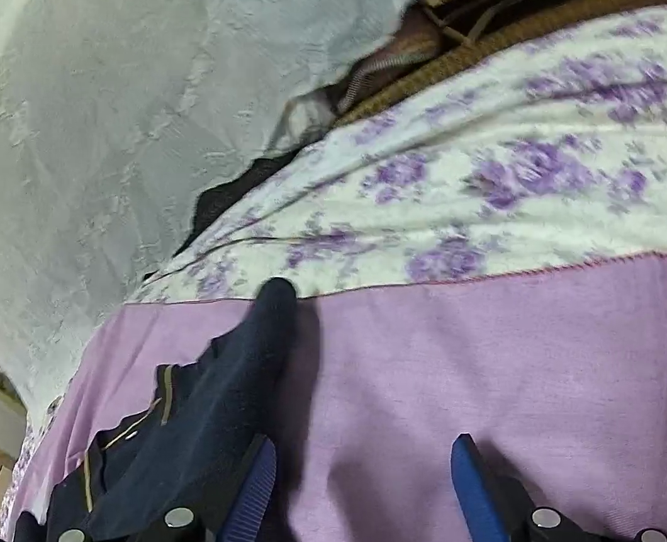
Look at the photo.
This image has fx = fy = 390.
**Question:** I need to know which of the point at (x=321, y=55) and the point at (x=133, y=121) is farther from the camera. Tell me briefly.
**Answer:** My answer is the point at (x=133, y=121).

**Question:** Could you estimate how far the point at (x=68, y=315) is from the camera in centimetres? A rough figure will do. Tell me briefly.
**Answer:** I'd say 76 centimeters.

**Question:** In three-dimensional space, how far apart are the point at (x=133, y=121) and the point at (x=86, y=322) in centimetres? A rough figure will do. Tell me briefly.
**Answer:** I'd say 49 centimeters.

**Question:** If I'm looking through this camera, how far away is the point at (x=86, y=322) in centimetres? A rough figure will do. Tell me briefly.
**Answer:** The camera is 77 centimeters from the point at (x=86, y=322).

